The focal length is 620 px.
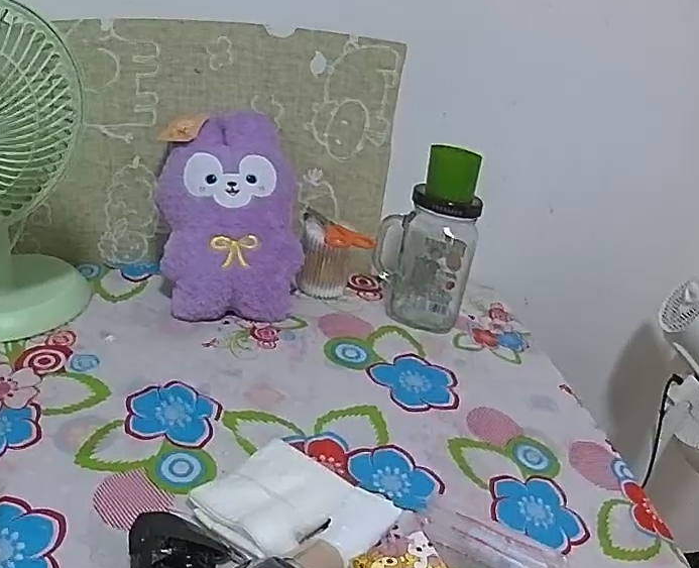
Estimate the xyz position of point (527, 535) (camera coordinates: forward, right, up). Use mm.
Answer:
(397, 130, -166)

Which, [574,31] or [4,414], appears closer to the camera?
[4,414]

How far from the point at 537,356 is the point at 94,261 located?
20.05 inches

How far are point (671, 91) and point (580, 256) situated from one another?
27.8 cm

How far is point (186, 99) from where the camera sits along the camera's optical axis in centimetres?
63.6

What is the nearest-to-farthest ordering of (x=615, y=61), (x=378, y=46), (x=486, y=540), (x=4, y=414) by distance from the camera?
(x=486, y=540)
(x=4, y=414)
(x=378, y=46)
(x=615, y=61)

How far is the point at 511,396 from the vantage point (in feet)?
1.838

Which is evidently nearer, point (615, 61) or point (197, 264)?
point (197, 264)

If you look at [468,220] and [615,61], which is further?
[615,61]

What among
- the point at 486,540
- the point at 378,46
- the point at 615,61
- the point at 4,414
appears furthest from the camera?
the point at 615,61

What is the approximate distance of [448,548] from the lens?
1.144ft

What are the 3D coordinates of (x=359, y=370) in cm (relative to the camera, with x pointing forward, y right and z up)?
(55.4, 0.9, -7.7)

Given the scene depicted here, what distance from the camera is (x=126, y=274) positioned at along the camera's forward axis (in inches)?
26.01

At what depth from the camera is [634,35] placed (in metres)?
0.711

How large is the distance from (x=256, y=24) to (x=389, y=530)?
513mm

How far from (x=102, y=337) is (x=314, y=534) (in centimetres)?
29.4

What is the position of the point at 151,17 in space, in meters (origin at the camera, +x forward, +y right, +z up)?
(0.590, -0.189, 0.289)

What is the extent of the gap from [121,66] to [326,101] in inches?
8.77

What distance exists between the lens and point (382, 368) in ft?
1.852

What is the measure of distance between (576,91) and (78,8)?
1.903ft

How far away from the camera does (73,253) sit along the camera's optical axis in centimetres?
67.3

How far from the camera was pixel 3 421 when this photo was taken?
1.321 ft

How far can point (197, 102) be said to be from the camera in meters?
0.640
